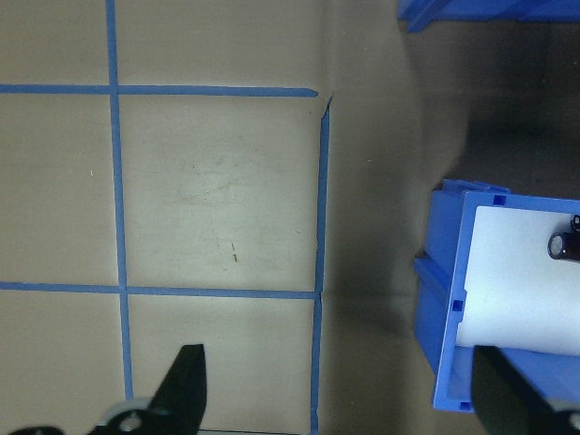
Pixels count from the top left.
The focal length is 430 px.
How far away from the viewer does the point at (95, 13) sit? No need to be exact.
46 cm.
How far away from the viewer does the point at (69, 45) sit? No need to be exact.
47 cm.
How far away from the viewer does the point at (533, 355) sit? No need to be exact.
48 cm.
